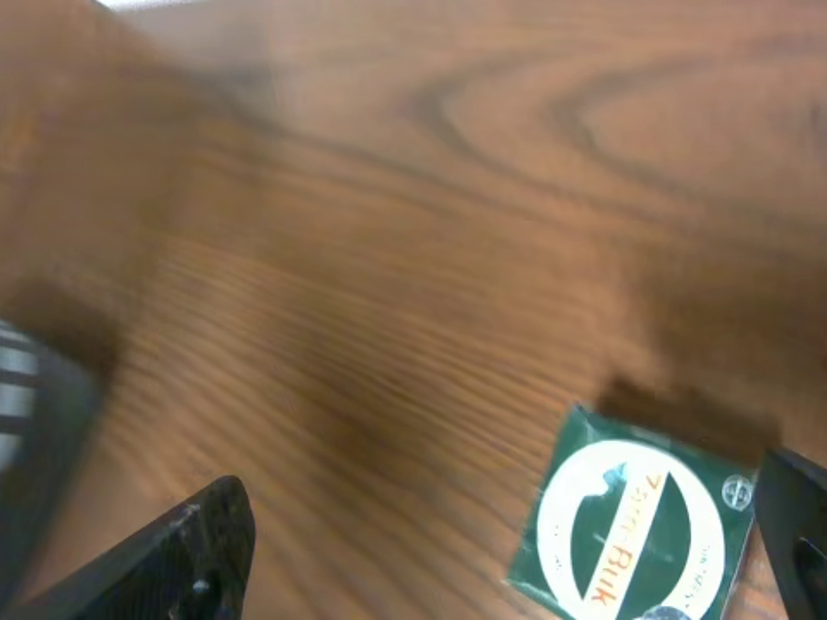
how far ahead along the gripper direction is the green cardboard Zam-Buk box near (636,533)
Use a full sentence.
Answer:
For the fingertips to be even with the green cardboard Zam-Buk box near (636,533), the arm must advance 51 mm.
sideways offset the green cardboard Zam-Buk box near (636,533) vs gripper
Use a full sentence.
Answer:
The left/right displacement of the green cardboard Zam-Buk box near (636,533) relative to the tool tip is 45 mm to the right.
Vertically, in the tool's frame, how far is it from the tool tip's line to the green cardboard Zam-Buk box near (636,533)? Use a full sentence.
Answer:
The up/down offset of the green cardboard Zam-Buk box near (636,533) from the tool axis, in the end effector's frame, is 58 mm down.
